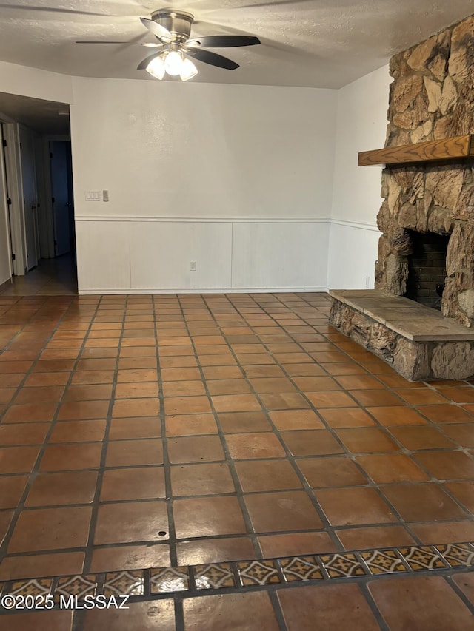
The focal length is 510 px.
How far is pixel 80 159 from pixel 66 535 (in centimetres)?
452

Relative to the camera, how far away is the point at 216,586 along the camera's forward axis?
157 centimetres

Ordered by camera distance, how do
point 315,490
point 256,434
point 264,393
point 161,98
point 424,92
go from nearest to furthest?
point 315,490, point 256,434, point 264,393, point 424,92, point 161,98

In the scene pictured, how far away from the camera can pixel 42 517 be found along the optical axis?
73.7 inches

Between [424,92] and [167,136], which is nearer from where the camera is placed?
[424,92]

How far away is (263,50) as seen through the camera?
4.14m

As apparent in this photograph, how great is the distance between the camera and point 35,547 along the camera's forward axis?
1.71 metres

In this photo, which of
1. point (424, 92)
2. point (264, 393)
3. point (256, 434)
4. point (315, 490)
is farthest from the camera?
point (424, 92)

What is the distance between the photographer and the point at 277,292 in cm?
605

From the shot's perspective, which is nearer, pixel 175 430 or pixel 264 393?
pixel 175 430

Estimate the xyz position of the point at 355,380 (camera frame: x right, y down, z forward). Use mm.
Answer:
(765, 420, 3268)

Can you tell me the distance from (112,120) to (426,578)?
512cm

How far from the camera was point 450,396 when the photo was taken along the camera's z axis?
303 cm

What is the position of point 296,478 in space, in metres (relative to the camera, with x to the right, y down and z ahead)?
(0.25, 0.70, 2.16)

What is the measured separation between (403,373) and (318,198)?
313cm

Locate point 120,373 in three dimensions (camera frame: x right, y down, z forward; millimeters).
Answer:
(-760, 381, 3309)

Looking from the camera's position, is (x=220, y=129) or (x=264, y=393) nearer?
(x=264, y=393)

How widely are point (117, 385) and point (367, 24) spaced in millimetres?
2929

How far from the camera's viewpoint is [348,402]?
2.93m

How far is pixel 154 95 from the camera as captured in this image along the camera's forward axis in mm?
5387

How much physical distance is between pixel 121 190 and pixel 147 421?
11.7 ft

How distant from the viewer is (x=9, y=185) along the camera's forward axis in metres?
6.68

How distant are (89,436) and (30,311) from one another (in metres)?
2.80
